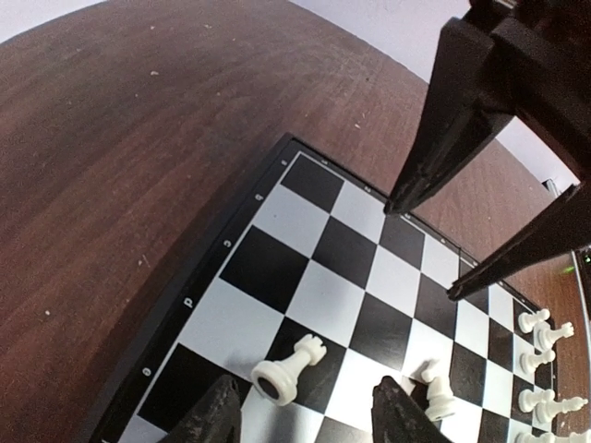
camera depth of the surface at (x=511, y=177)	37.0 cm
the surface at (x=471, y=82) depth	7.8 cm
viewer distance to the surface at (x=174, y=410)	9.0 cm
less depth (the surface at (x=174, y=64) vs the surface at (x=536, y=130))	the surface at (x=536, y=130)
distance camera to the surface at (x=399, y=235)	18.0 cm
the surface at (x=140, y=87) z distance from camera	18.4 cm
